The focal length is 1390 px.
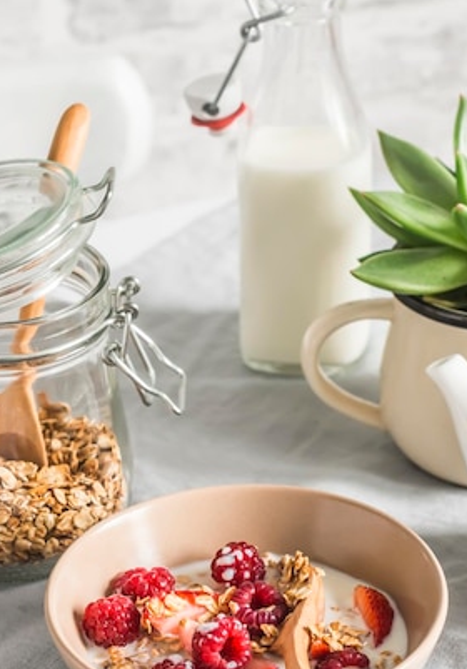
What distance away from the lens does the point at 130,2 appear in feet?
5.39

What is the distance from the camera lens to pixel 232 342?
41.3 inches

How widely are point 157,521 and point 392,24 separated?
1.22 m

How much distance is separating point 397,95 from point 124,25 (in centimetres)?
43

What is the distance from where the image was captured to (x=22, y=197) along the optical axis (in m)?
0.78

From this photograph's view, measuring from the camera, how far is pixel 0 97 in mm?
1118

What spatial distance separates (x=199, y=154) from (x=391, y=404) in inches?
38.5

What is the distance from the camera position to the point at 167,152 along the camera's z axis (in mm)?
1781

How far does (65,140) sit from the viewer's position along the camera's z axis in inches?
31.6

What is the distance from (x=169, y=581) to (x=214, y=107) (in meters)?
0.37

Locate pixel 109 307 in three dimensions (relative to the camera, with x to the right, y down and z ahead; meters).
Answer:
(-0.07, -0.02, 0.79)

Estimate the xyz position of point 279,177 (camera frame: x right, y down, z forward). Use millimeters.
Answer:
(31, -107, 949)

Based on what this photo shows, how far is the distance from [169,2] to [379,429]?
0.88 metres

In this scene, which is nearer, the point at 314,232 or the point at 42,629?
the point at 42,629

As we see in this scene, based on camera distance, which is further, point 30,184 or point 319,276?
point 319,276

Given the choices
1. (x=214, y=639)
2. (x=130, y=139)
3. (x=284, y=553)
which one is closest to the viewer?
(x=214, y=639)

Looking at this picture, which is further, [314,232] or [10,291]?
[314,232]

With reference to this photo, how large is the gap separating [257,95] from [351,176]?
9cm

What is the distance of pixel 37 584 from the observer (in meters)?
0.79

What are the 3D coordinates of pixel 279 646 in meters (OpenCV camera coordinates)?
(0.02, 0.15, 0.66)

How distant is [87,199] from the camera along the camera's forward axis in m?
0.79

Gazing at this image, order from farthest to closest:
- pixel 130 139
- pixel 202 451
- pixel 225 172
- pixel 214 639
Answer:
pixel 225 172
pixel 130 139
pixel 202 451
pixel 214 639

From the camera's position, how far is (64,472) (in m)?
0.78
